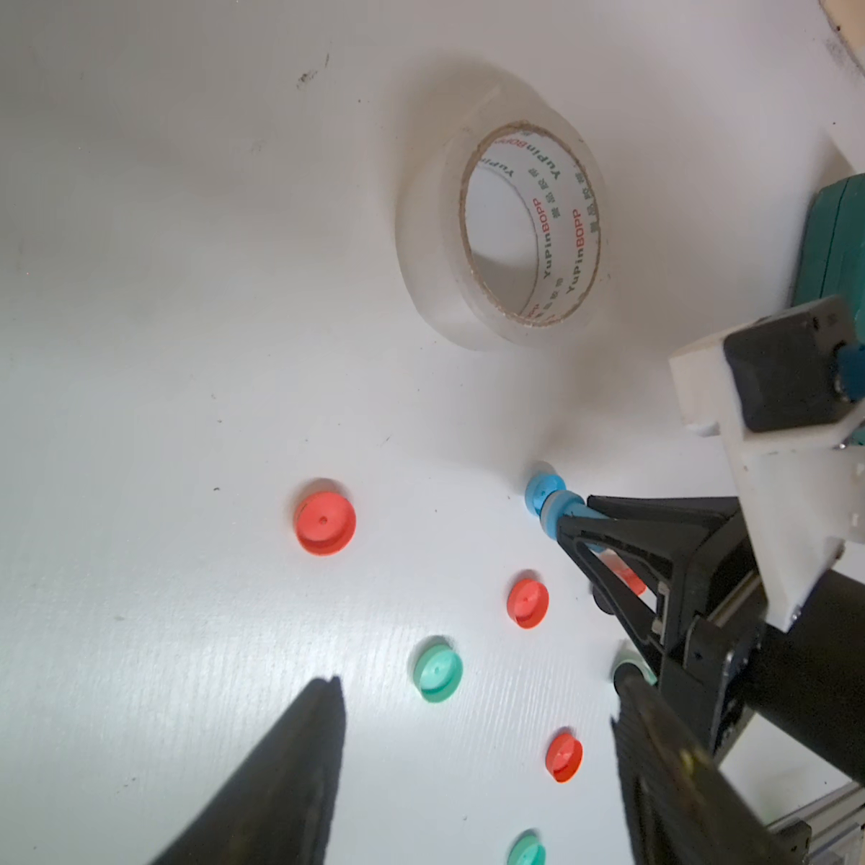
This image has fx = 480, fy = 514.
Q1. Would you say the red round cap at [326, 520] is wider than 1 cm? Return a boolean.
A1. True

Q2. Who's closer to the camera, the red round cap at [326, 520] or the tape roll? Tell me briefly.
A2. Going with the red round cap.

